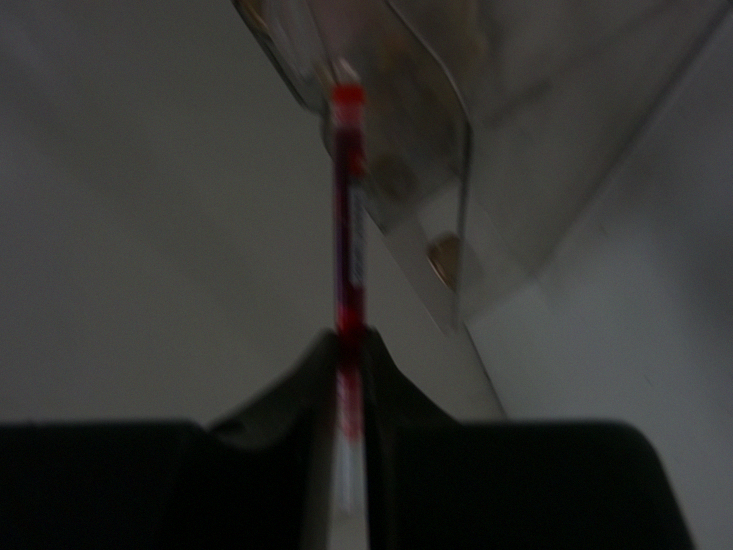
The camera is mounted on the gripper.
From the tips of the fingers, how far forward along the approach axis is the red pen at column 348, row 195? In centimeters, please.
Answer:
1.1
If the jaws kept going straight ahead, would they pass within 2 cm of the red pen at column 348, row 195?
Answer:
no
